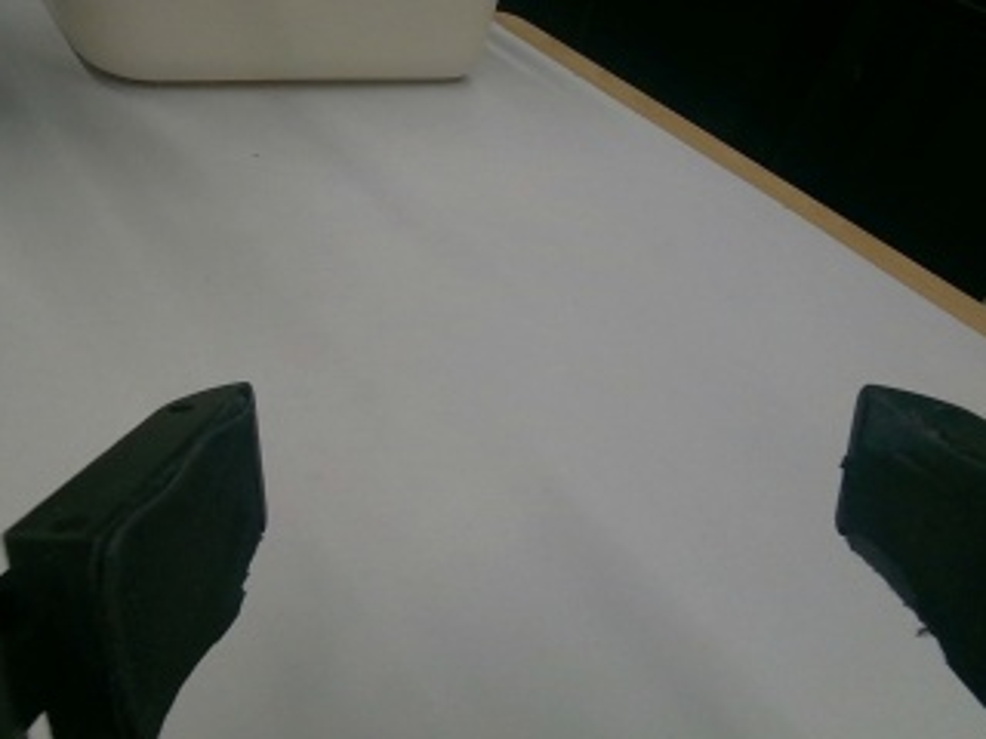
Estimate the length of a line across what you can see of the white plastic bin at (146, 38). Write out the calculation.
Physical size ≈ 22.6 cm
Opposite edges: (69, 41), (482, 41)
Size in pixels = 482 − 69 = 413 px
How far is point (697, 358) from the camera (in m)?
0.28
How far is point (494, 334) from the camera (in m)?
0.26
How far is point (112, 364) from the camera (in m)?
0.20
